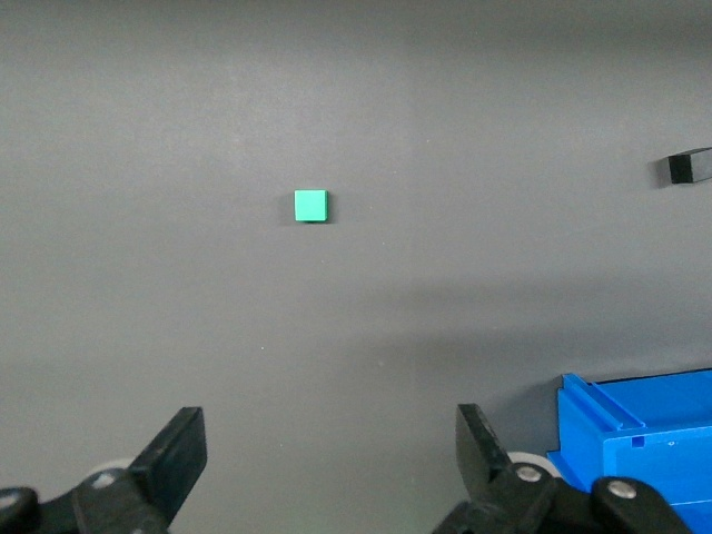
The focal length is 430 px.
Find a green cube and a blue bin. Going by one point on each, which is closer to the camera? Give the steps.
Green cube: at (309, 200), depth ~ 52.3 cm
Blue bin: at (643, 428), depth ~ 45.5 cm
Compare the depths: 45.5 < 52.3
Answer: blue bin
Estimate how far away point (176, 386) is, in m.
0.582
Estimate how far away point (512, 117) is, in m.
0.522
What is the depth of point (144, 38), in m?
0.502
